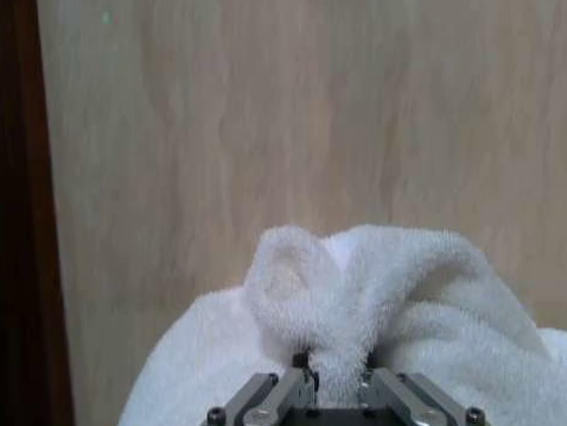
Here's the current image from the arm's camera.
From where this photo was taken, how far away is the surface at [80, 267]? 261 millimeters
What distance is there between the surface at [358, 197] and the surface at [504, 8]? 124 millimeters
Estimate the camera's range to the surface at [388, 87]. 238 millimeters
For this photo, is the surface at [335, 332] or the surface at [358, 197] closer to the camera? The surface at [335, 332]
